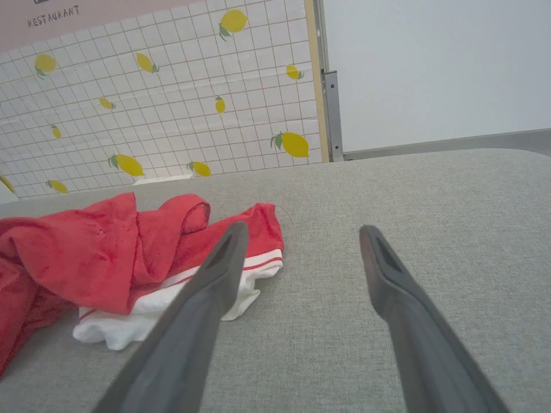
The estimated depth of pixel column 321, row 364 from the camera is 7 inches.
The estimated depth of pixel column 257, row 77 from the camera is 31 inches.
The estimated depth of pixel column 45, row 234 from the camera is 8 inches.
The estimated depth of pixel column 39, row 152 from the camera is 41 inches.
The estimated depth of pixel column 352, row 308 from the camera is 7 inches.
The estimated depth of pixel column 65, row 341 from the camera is 9 inches.
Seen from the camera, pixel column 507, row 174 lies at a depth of 12 inches.
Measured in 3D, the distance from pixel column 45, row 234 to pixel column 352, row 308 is 9 inches.
